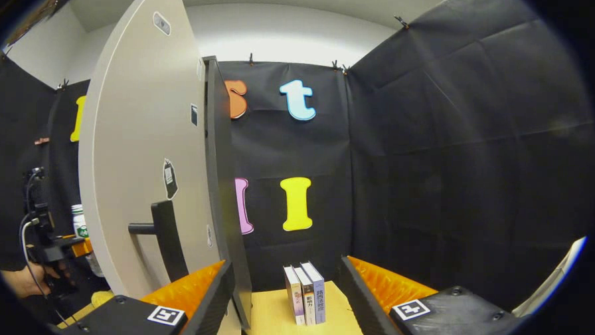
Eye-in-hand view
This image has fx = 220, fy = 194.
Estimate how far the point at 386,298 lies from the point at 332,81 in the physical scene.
roughly 1.378 metres
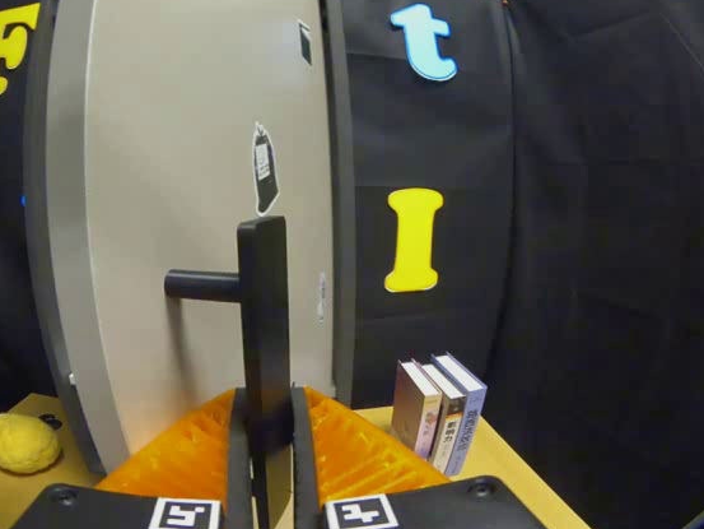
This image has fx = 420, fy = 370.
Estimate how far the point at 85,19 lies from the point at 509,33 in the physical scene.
roughly 1.408 metres
